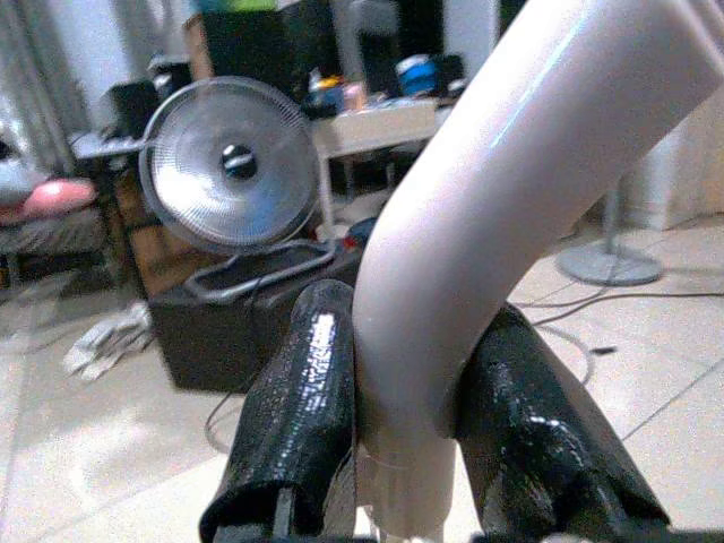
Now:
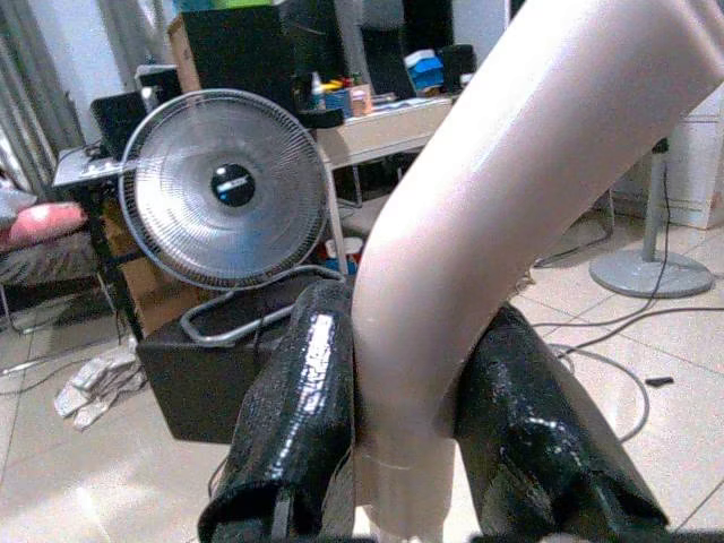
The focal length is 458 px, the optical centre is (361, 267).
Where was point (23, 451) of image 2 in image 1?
[35, 399]
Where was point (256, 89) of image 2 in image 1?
[262, 79]
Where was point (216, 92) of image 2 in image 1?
[228, 79]
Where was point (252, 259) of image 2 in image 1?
[254, 227]
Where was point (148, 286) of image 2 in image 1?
[154, 256]
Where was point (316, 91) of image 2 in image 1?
[312, 88]
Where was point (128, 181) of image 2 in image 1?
[148, 154]
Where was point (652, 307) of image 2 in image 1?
[606, 292]
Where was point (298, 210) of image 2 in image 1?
[294, 188]
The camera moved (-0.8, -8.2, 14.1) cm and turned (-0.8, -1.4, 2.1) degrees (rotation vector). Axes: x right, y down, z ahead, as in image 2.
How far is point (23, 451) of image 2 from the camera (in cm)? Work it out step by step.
Same point in image 1: (35, 399)
Lens distortion: small
With the camera's turn undone = (35, 399) rotated by (0.8, 1.4, -2.1) degrees = (58, 401)
Shift in y = 401 - 451 = -50 px
Pixels from centre = 401 - 267 = 134 px
Depth = (focal length * move down - pixels from centre * move ahead) / shift = (458 * (-8.2) - 134 * 14.1) / (-50) = (-3755.6 - 1889.4) / (-50) = -5645 / (-50) = 112.9 cm
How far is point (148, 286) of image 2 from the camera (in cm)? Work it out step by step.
Same point in image 1: (154, 256)
Lens distortion: small
With the camera's turn undone = (154, 256) rotated by (0.8, 1.4, -2.1) degrees = (167, 257)
Shift in y = 257 - 286 = -29 px
Pixels from centre = 257 - 267 = -10 px
Depth = (focal length * move down - pixels from centre * move ahead) / shift = (458 * (-8.2) - (-10) * 14.1) / (-29) = (-3755.6 - (-141)) / (-29) = -3614.6 / (-29) = 124.6 cm
